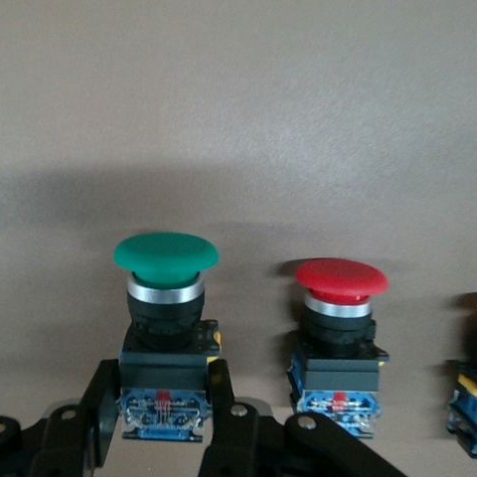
If this photo were flipped vertically, which side would the red-capped button at (340, 281) be on, left or right?
right
Would a robot that believes the green-capped button at (167, 254) is further right than the red-capped button at (340, 281) in this view be mistaken?
yes
